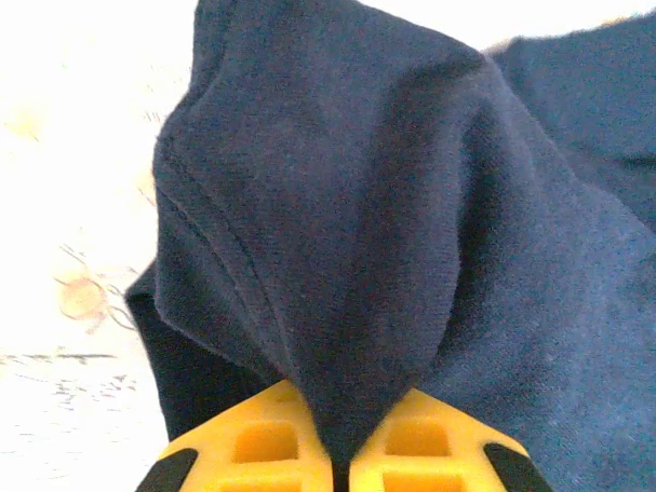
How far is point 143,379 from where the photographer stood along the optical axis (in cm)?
13.3

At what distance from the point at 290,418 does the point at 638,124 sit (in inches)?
8.13

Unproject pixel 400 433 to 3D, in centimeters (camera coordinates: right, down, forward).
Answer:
(1.2, 3.2, 7.1)

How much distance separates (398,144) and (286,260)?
0.029m

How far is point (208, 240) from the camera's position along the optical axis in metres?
0.072

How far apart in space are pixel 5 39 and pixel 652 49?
0.272m

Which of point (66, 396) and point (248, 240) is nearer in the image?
point (248, 240)

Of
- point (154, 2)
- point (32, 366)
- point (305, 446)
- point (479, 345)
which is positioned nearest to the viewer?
point (305, 446)

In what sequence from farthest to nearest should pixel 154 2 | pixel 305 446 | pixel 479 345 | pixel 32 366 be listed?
pixel 154 2
pixel 32 366
pixel 479 345
pixel 305 446

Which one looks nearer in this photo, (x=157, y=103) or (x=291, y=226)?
(x=291, y=226)

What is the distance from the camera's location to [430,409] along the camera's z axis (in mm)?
75

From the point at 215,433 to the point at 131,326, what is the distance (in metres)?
0.078

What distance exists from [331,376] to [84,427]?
10.3cm

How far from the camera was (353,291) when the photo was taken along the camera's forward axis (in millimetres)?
68

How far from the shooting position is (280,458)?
0.073m

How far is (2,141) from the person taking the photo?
130 millimetres

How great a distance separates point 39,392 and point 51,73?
10.0cm

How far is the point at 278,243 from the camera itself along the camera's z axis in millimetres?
69

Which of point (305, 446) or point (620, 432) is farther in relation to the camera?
point (620, 432)

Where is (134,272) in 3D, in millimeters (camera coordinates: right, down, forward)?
(-62, 8, 136)

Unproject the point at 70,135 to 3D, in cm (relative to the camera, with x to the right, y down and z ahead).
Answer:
(-8.3, -3.6, 13.5)

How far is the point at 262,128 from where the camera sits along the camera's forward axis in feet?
0.241

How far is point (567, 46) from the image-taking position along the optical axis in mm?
189
